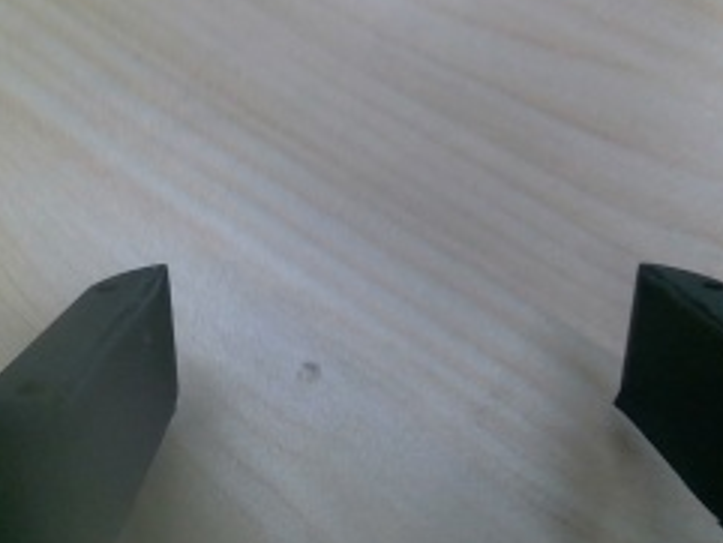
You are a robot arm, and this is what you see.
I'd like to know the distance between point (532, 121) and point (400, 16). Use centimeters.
4.0 centimeters.
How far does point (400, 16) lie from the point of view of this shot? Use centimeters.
14.9 centimeters.
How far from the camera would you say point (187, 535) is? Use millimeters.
99 millimeters.
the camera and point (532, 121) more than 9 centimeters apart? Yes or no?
Yes.
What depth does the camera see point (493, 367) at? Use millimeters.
113 millimeters.
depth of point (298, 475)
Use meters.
0.104 meters.
